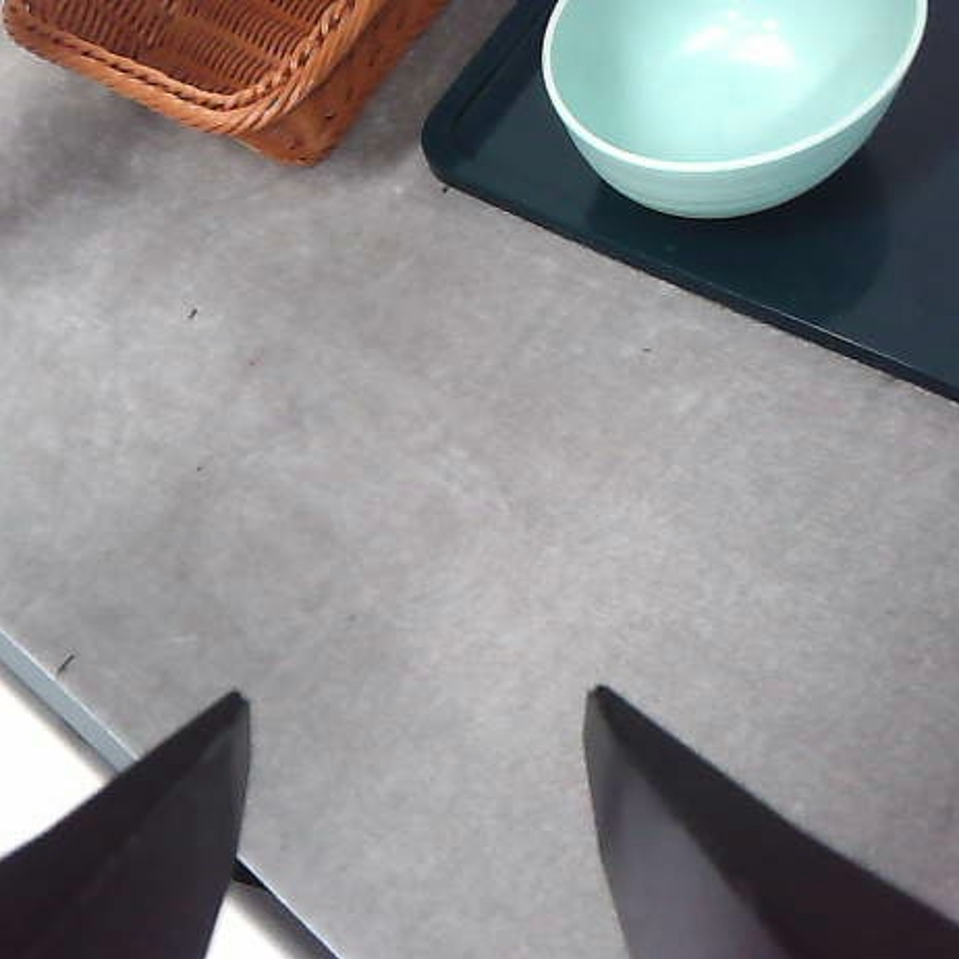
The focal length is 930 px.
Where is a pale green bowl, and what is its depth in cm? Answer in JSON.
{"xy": [729, 94], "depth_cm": 36.3}
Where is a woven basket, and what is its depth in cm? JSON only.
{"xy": [233, 59], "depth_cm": 45.7}
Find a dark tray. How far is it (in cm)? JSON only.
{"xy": [937, 272], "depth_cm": 31.3}
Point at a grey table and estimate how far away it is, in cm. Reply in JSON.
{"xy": [418, 522], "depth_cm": 33.9}
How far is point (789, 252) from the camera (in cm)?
33.3
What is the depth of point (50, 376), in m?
0.425
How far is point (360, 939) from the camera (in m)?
0.292
